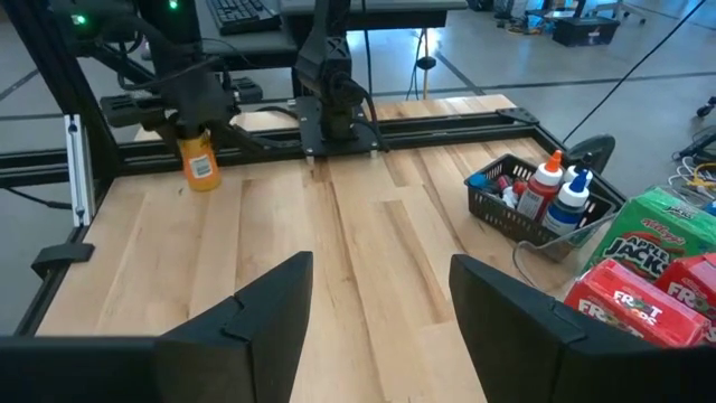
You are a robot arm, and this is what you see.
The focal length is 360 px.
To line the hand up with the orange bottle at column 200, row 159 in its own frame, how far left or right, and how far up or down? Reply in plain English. To line the gripper up with the orange bottle at column 200, row 159 in its own frame, it should move 0.218 m left and 0.059 m down.
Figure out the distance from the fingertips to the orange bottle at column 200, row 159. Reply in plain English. The orange bottle at column 200, row 159 is located 0.440 m from the end effector's fingertips.
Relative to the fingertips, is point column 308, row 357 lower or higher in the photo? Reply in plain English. In the photo, point column 308, row 357 appears lower than the fingertips.
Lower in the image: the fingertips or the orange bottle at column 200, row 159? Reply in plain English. In the image, the fingertips appear lower than the orange bottle at column 200, row 159.
